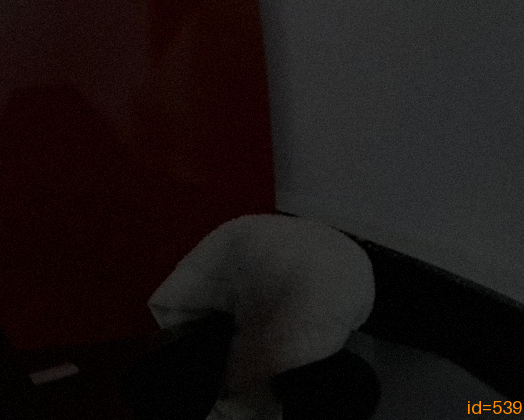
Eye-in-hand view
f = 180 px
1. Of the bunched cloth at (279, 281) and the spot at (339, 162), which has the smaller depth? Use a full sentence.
Between the bunched cloth at (279, 281) and the spot at (339, 162), the one closer to the camera is the bunched cloth at (279, 281).
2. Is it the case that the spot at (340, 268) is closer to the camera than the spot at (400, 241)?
Yes
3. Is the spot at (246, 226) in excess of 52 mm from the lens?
Yes
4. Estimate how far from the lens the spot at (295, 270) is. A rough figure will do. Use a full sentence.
Judging by eye, the spot at (295, 270) is 74 mm from the camera.
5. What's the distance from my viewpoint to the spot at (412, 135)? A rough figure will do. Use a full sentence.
Along the camera's viewing axis, the spot at (412, 135) is 85 mm out.
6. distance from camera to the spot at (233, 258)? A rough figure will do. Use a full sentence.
Looking through the camera, the spot at (233, 258) is about 90 mm away.
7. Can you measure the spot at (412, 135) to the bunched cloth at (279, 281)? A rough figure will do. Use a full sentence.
As the crow flies, the spot at (412, 135) to the bunched cloth at (279, 281) is 107 mm.
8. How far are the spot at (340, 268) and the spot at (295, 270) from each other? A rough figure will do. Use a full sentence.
From the spot at (340, 268) to the spot at (295, 270) it is 20 mm.
